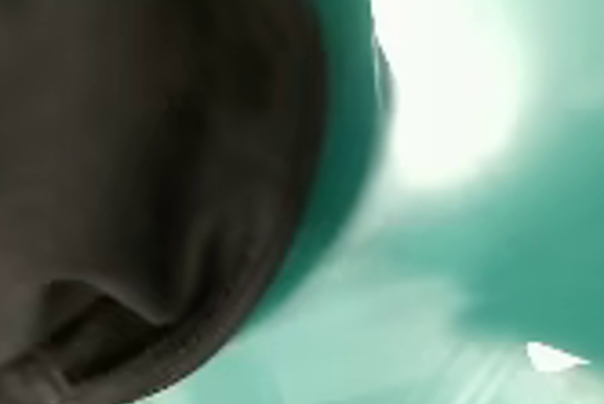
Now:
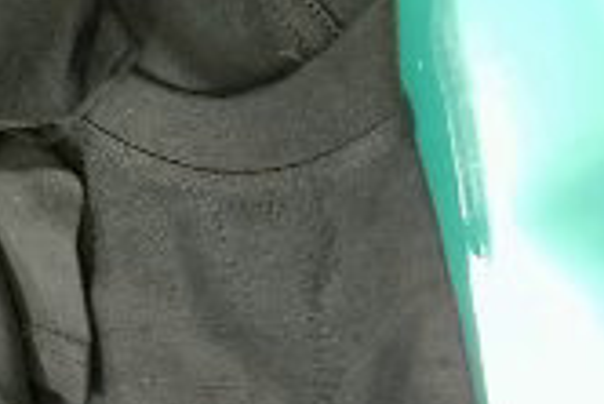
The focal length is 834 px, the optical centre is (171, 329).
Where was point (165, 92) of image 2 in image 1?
out of view
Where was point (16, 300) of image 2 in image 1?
out of view
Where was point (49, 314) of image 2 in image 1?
out of view
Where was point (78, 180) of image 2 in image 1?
out of view
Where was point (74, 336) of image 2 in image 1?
out of view
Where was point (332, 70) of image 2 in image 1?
out of view
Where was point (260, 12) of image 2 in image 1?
out of view
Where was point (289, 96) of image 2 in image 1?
out of view
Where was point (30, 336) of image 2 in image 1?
out of view
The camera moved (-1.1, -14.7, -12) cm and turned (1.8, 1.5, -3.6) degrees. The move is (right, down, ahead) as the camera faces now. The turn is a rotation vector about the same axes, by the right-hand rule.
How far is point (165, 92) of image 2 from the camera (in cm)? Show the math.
Match in image 1: out of view, so can't triangulate
Depth by eye: about 23.3 cm
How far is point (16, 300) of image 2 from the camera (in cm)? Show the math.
Match in image 1: out of view, so can't triangulate
Depth by eye: about 30.1 cm
